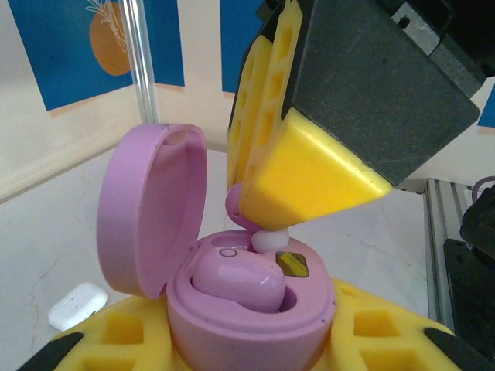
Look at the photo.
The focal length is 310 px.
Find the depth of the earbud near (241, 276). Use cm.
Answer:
6.3 centimetres.
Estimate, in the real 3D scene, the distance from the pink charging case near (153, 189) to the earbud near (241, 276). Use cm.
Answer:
3.3 centimetres.
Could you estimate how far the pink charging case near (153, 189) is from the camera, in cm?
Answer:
7.9 centimetres.
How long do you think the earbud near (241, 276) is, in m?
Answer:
0.020 metres.
